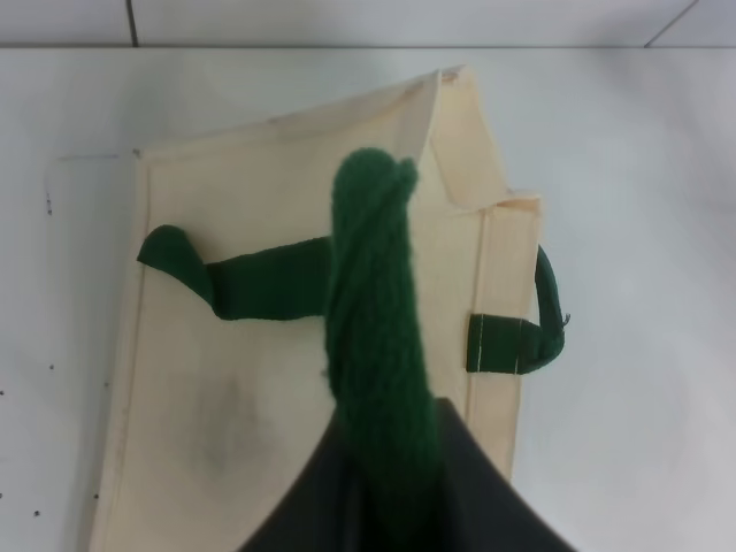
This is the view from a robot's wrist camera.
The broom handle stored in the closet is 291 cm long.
- How far off is the bag at (277, 381) from the spot at pixel (192, 452)?
- 69 mm
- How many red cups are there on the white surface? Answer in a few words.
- There are none.
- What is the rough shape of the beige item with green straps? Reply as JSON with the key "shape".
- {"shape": "rectangular"}
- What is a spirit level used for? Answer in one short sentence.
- A spirit level is used to check whether a surface is level or upright.
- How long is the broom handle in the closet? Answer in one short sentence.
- The broom handle is 291 cm long.
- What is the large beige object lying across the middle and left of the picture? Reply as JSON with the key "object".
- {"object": "fabric bag"}
